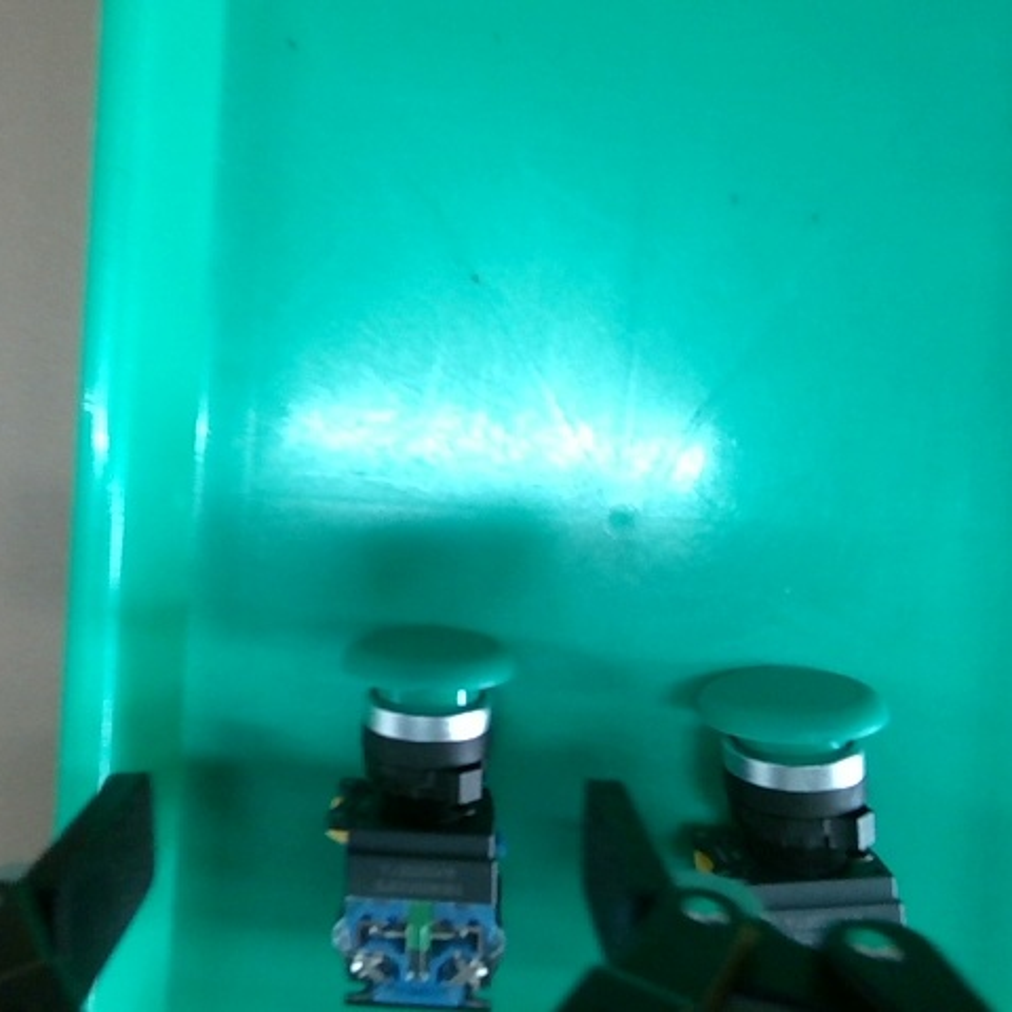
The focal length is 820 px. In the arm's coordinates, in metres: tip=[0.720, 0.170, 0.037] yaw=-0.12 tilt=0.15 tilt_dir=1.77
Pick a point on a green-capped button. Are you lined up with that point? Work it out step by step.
Green-capped button: at (420, 821)
Where the gripper would land: (381, 786)
Error right in the picture ≈ 0.009 m
Error up in the picture ≈ -0.007 m
Picture right, in the arm's axes = (cos(yaw), sin(yaw)) = (cos(-0.12), sin(-0.12)) = (0.993, -0.120)
Picture up, in the arm's axes = (-sin(yaw), cos(yaw)) = (0.120, 0.993)
Move = error right × picture right + error up × picture up = 0.009 × (0.993, -0.120) + (-0.007) × (0.120, 0.993) = (0.008, -0.008) m
New position = tip + move = (0.720, 0.170) + (0.008, -0.008) = (0.728, 0.162) m
Length of the move = √(0.008² + (-0.008)²) = 0.011 m
Lined up (within 0.02 m)? 0.011 < 0.02, so yes
